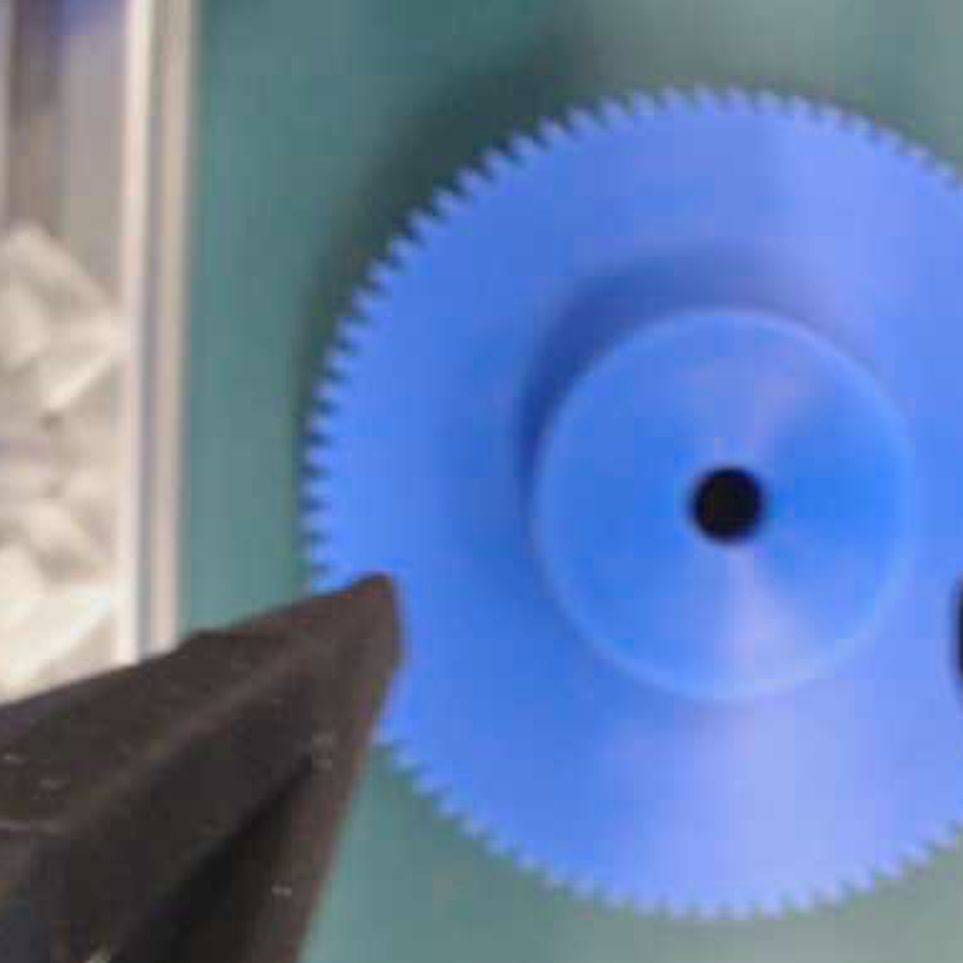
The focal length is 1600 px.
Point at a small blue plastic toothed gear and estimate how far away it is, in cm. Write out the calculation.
Pixel: (712, 380)
Opposite edges: (508, 852), (901, 142)
Apparent span = √((901 - 508)² + (852 - 142)²) = 812 px
Actual span ≈ 11.7 cm
Depth = focal length × actual span / apparent span = 1600 × 11.7 / 812 = 23.1 cm
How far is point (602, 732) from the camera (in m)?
0.228
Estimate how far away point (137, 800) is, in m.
0.097
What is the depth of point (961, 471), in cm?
23.1
